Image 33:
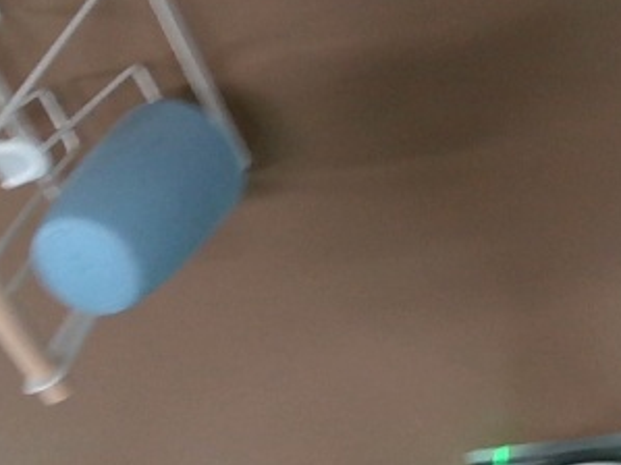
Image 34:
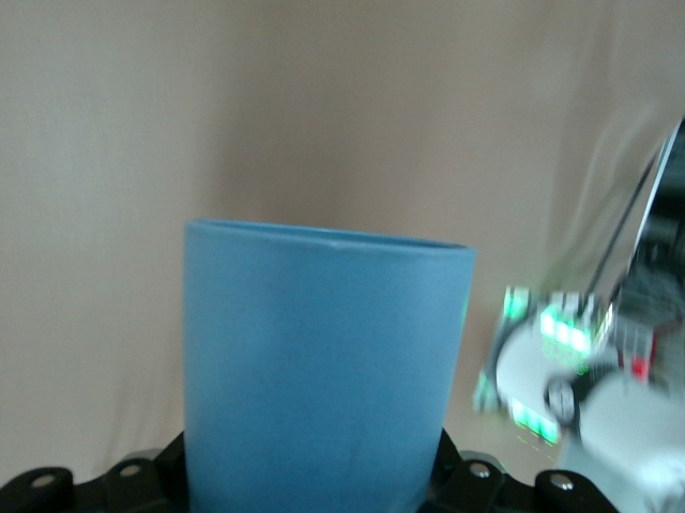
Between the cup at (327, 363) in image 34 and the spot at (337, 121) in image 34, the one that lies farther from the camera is the spot at (337, 121) in image 34.
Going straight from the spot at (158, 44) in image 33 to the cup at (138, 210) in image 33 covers 12.9 cm.
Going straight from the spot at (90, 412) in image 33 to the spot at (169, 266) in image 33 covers 33.4 cm.
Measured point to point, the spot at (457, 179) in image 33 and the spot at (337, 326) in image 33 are 14.9 cm apart.
